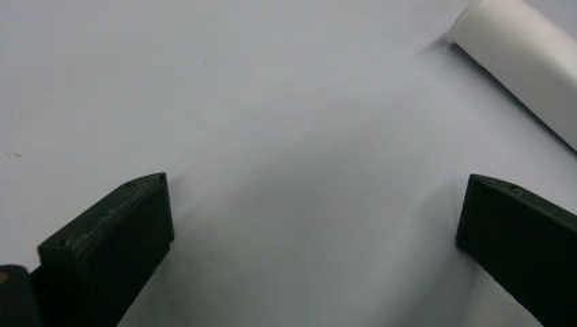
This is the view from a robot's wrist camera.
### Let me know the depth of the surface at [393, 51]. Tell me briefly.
The z-distance from the camera to the surface at [393, 51] is 0.13 meters.

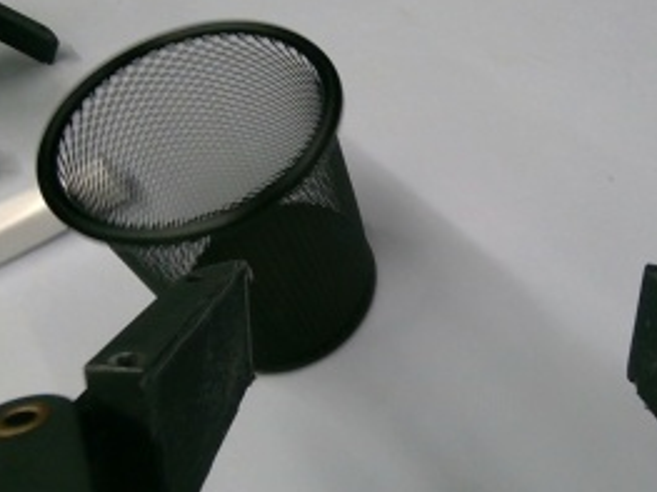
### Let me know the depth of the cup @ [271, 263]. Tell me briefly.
The z-distance from the camera to the cup @ [271, 263] is 0.16 meters.

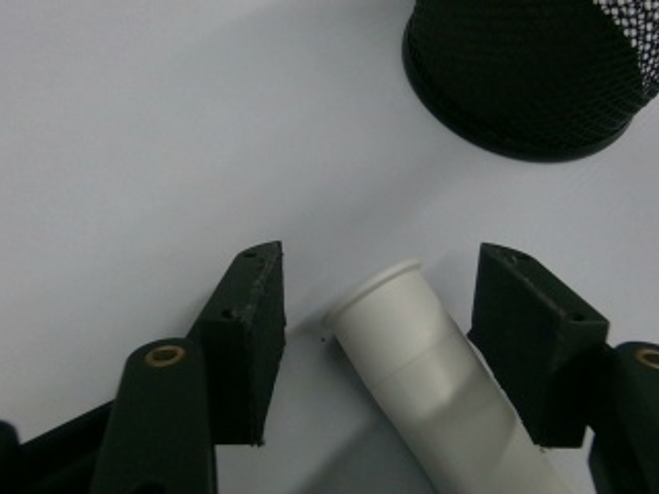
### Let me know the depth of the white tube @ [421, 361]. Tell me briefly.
The z-distance from the camera to the white tube @ [421, 361] is 0.09 meters.

